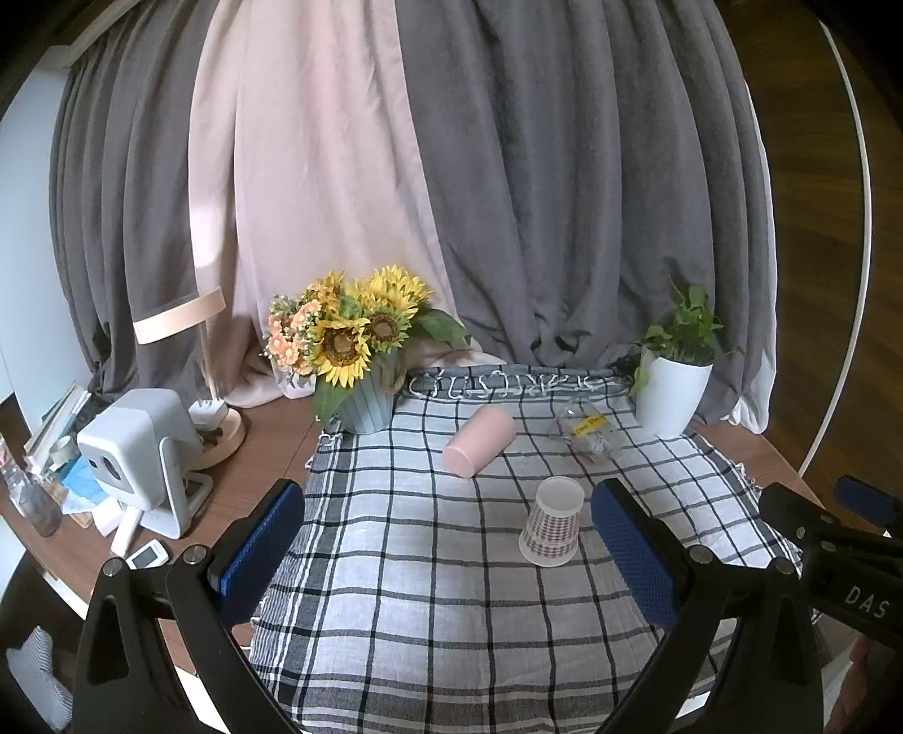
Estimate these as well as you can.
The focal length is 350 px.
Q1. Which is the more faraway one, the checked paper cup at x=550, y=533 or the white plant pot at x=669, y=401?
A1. white plant pot

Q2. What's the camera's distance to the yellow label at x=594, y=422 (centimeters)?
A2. 50.2

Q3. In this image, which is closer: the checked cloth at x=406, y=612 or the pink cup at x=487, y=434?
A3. checked cloth

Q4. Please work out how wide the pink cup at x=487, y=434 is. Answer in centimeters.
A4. 6.7

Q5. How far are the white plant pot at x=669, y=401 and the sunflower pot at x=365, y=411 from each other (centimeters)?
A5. 53.3

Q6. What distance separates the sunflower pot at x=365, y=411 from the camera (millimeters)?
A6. 581

